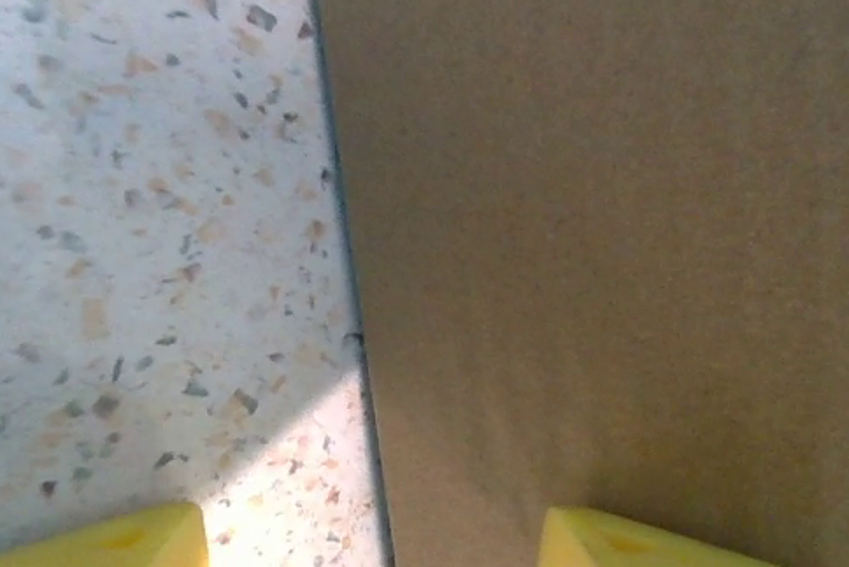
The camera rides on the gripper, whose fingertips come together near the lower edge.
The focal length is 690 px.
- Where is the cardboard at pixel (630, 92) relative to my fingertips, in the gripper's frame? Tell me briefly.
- Move 29 millimetres right, 57 millimetres up and 13 millimetres forward.
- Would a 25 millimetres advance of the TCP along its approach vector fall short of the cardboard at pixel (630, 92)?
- no
